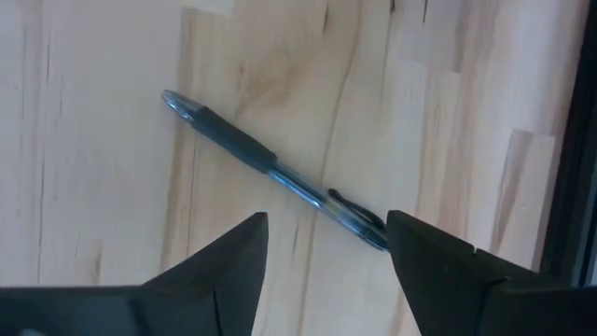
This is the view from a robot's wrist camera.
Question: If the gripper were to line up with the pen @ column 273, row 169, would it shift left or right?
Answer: Left.

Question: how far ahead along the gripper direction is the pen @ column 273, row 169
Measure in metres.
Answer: About 0.040 metres.

